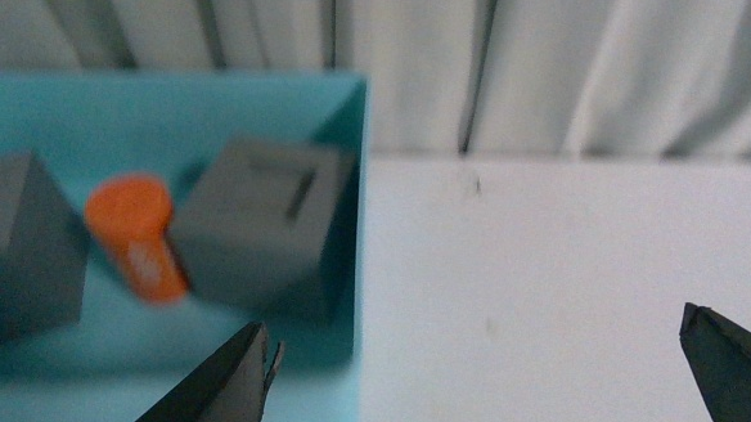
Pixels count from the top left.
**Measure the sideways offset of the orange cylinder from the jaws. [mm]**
For the orange cylinder: 175 mm to the left.

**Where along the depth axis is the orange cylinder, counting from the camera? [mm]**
Somewhere near 301 mm.

